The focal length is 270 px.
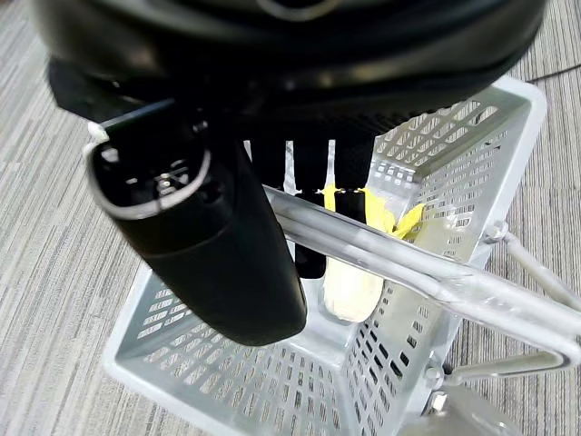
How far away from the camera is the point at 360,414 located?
281mm

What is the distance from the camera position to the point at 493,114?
24.8 centimetres

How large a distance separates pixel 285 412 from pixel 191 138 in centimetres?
29.9

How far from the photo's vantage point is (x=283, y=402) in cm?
28.6

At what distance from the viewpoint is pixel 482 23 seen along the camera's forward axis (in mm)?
47

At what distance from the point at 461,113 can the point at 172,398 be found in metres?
0.380

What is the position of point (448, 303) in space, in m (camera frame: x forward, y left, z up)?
(0.118, -0.067, -0.033)

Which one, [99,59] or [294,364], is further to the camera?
[294,364]

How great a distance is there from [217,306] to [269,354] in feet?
1.009

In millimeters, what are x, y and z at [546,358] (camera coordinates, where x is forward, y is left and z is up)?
(121, -114, -59)

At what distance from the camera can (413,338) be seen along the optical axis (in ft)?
0.820

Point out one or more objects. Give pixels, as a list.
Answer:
- pale yellow cabbage [353, 288]

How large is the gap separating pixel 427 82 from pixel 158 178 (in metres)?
0.056

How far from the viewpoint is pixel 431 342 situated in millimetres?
223

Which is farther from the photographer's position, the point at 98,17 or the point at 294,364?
the point at 294,364

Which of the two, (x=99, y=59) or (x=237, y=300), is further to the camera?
(x=237, y=300)

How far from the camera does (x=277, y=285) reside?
78mm

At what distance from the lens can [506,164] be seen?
0.225 meters
